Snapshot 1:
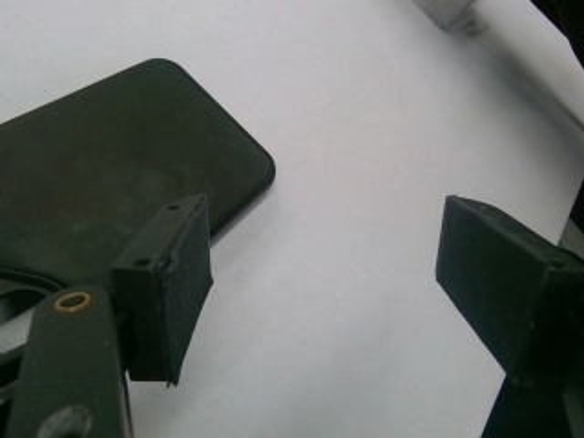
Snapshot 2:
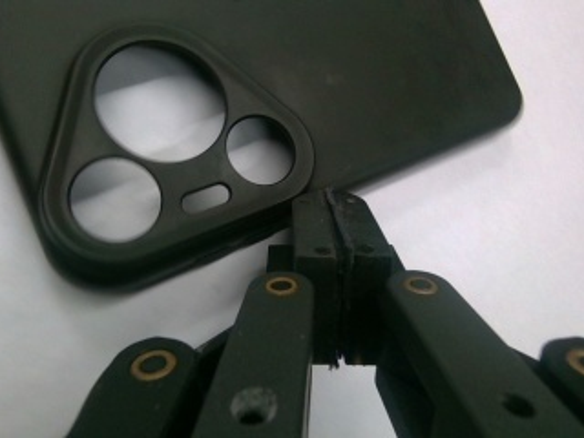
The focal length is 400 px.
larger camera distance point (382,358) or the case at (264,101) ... The case at (264,101)
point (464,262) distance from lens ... 0.137 metres
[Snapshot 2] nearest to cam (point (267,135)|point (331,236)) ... Point (331,236)
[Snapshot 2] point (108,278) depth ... 0.088 metres
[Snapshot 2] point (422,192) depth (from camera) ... 0.135 metres
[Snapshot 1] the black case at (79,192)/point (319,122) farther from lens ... Point (319,122)
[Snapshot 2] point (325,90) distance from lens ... 0.116 metres
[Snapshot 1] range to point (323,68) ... 0.242 metres
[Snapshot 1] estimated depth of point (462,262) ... 0.101 metres
